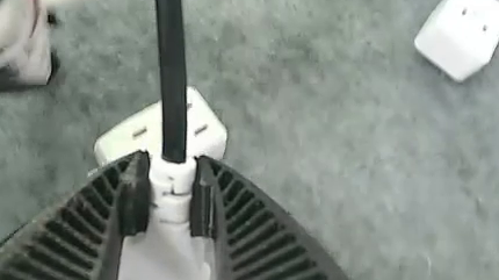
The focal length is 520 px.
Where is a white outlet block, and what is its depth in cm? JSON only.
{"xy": [139, 134], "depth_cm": 20.5}
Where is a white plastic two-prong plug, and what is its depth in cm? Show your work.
Pixel: (458, 37)
Opposite edges: (437, 7), (495, 50)
Size in the image = √((495 − 437)² + (50 − 7)²) = 72 px
Real size ≈ 3.2 cm
Distance = focal length × real size ÷ size in the image = 520 × 3.2 ÷ 72 = 23.1 cm
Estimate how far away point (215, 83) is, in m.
0.245
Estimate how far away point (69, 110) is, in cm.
23.2
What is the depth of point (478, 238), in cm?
24.0
